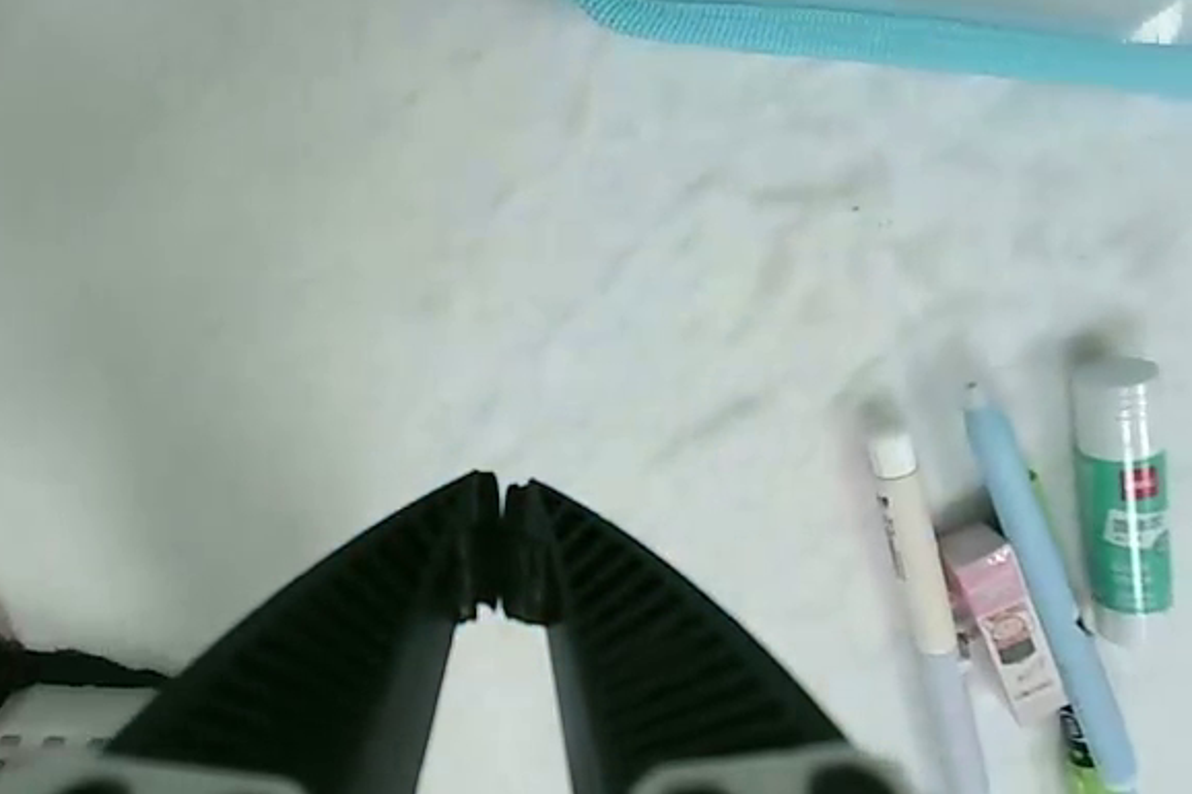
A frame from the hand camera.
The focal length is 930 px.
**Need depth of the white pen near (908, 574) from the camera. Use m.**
around 0.251 m

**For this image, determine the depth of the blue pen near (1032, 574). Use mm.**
around 253 mm

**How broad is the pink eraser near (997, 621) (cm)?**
around 1.8 cm

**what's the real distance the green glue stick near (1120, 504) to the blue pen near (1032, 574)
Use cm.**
around 2.9 cm

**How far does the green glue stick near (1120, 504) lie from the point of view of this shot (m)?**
around 0.245 m

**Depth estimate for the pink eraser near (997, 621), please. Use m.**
around 0.255 m

